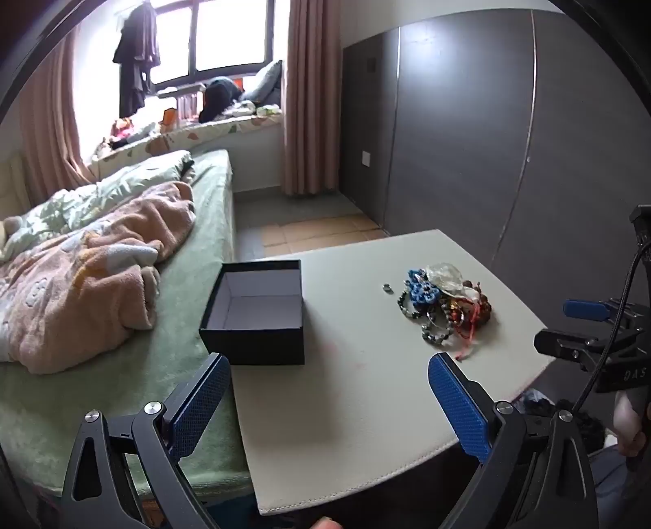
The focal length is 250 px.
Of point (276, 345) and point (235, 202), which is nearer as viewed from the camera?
point (276, 345)

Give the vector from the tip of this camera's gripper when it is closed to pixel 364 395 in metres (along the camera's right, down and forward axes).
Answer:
(0.037, 0.078, 0.101)

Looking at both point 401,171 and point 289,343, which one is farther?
point 401,171

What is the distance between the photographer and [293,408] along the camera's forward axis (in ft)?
0.718

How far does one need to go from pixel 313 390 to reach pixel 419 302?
17.8 cm

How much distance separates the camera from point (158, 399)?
0.206 m

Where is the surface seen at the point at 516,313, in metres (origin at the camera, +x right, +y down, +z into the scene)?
(0.296, 0.048, 0.308)

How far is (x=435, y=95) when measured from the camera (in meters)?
0.719

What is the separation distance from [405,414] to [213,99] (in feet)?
7.009

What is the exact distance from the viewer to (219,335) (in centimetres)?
21.8

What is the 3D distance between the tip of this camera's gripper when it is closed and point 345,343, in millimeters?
159

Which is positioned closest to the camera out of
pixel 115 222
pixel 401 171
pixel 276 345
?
pixel 276 345

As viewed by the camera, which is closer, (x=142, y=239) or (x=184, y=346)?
(x=184, y=346)

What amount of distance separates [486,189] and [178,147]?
1.766 metres

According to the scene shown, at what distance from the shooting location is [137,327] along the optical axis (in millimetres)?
260

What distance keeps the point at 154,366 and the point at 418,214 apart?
44.28 inches

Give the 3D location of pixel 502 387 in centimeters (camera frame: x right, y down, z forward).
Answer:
(20.3, 12.1, 22.1)

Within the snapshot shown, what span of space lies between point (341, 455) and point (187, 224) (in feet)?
1.691

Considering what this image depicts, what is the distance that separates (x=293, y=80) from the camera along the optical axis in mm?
1169

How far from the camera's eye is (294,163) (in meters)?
1.546

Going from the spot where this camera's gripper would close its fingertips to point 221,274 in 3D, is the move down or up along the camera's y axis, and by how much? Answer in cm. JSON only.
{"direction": "up", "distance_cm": 4.5}

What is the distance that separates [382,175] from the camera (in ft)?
4.164

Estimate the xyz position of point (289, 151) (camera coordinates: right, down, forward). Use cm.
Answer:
(-24.7, -86.7, 147.3)

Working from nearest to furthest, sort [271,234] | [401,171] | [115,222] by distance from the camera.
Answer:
[115,222] → [401,171] → [271,234]

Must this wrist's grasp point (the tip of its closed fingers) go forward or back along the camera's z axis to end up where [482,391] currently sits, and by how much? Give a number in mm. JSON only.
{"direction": "back", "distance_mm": 60}

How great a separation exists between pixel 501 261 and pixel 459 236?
215mm

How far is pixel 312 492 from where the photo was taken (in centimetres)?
15.3
